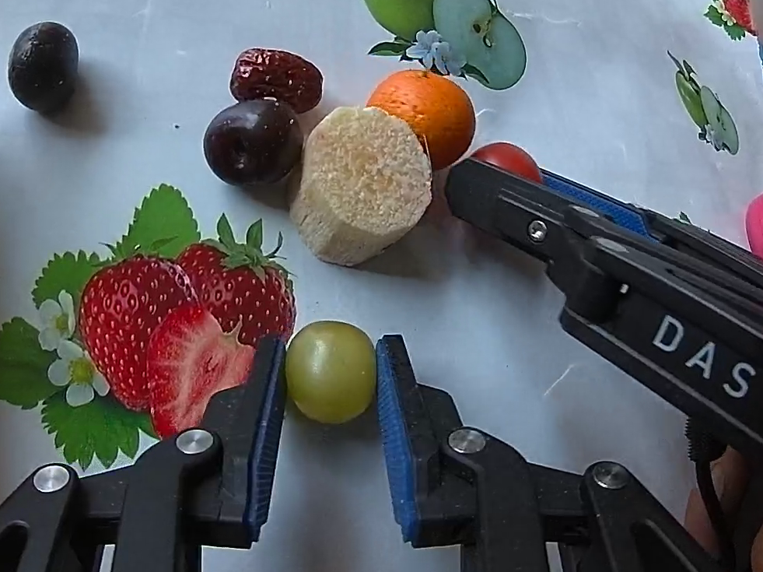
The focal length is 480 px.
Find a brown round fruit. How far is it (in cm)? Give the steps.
Pixel: (281, 75)
Opposite edges: (233, 70), (322, 88)
Span in the image = √((322 - 233)² + (88 - 70)²) = 91 px
Real span ≈ 2.9 cm
Depth = focal length · real span / span in the image = 480 · 2.9 / 91 = 15.3 cm
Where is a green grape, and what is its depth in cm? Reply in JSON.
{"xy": [328, 367], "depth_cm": 11.2}
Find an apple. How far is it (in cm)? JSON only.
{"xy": [470, 22], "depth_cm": 19.9}
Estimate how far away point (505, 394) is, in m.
0.14
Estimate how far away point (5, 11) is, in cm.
12.8
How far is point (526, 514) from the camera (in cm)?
5.9
